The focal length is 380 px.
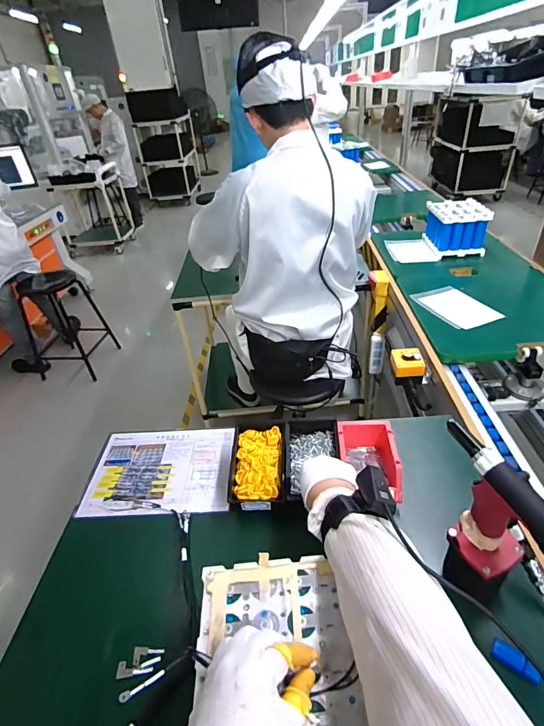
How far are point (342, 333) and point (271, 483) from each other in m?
0.67

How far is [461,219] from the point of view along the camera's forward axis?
136.1cm

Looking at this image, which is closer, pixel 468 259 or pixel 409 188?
pixel 468 259

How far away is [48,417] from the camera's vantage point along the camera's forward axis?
229.8 cm

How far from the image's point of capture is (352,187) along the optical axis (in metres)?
0.98

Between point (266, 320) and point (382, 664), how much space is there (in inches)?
34.37

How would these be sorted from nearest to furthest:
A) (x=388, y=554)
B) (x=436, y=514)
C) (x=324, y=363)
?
(x=388, y=554), (x=436, y=514), (x=324, y=363)

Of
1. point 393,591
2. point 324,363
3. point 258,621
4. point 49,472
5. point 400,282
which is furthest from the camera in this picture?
point 49,472

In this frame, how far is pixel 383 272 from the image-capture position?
55.17 inches

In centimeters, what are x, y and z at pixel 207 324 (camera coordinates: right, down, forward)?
(-38.0, -23.4, 227.7)

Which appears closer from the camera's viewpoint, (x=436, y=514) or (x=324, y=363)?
(x=436, y=514)

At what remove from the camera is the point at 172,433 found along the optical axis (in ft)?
2.96

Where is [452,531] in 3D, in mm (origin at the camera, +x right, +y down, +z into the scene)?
(265, 245, 555)

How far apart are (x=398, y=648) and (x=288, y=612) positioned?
0.17m

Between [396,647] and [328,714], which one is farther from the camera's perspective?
[328,714]

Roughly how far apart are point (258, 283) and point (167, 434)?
45.9cm

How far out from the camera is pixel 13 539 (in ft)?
6.75

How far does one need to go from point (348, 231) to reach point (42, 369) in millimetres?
2268

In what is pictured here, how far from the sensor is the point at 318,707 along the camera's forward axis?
0.38 meters

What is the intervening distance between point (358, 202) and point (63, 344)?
2297 mm

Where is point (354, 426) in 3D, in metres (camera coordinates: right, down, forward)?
(0.169, 0.127, 0.772)

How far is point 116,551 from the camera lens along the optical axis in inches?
25.88

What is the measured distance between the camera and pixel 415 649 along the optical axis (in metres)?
0.30
